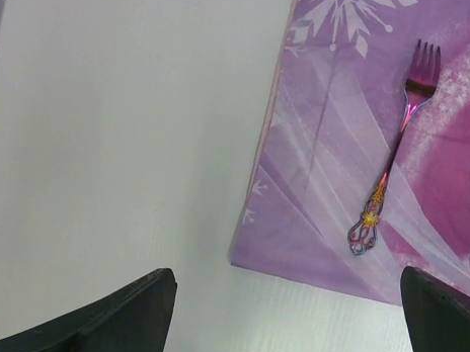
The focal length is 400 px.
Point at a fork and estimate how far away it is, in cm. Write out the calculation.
Location: (421, 83)
Endpoints: (358, 253), (434, 45)
Span in pixels = √((434 - 358)² + (253 - 45)²) = 221 px
Actual span ≈ 19.8 cm
Distance = focal length × actual span / span in pixels = 400 × 19.8 / 221 = 35.8 cm
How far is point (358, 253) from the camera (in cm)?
35.0
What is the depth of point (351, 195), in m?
0.350
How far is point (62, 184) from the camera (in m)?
0.350
